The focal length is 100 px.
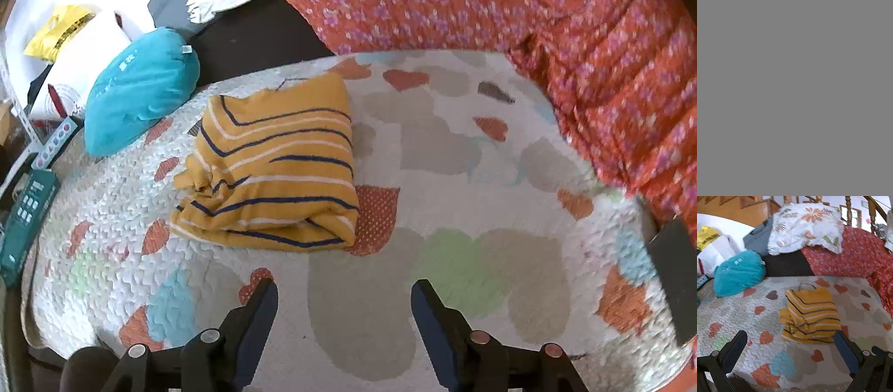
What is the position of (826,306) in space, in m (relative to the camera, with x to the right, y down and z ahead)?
(0.121, 0.046, 0.375)

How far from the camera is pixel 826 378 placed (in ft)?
0.709

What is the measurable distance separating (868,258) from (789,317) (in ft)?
2.202

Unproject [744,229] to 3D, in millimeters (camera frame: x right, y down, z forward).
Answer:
(-414, -551, 661)

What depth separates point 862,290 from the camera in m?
0.568

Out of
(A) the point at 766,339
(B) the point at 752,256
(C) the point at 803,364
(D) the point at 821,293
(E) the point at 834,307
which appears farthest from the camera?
(B) the point at 752,256

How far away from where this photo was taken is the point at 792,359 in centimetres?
27.6

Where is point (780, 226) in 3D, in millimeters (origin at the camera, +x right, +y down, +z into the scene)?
(-83, -408, 523)

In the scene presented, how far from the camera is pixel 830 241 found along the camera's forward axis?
48.5 cm

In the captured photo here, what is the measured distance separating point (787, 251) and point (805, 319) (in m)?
0.409

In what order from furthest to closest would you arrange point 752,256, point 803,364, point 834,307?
1. point 752,256
2. point 834,307
3. point 803,364

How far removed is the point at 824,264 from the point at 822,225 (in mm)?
268

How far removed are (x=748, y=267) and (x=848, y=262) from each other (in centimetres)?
65.7

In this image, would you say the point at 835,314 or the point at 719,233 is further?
the point at 719,233

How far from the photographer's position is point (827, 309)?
0.364m

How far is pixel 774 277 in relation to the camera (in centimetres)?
71.8

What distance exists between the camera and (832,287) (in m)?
0.589

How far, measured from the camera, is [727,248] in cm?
64.5

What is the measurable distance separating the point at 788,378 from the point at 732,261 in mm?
679

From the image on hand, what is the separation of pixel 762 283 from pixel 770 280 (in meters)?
0.067

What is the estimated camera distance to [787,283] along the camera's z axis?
0.651 m

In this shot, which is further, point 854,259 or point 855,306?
point 854,259

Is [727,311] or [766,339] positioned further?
[727,311]
